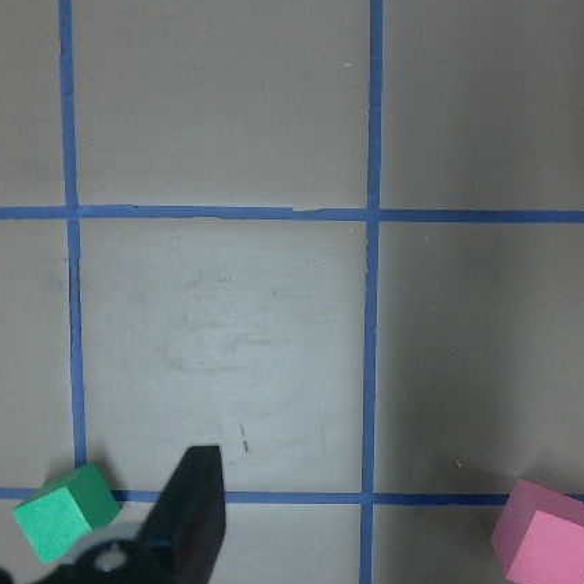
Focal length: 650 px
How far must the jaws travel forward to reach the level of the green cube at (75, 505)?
28.8 centimetres
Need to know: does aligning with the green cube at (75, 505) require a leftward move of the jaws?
Yep
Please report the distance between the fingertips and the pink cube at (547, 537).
36.9 centimetres
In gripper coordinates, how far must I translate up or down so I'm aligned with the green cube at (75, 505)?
18.0 centimetres down
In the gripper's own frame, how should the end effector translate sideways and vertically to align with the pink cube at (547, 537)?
11.4 centimetres right, 20.1 centimetres down
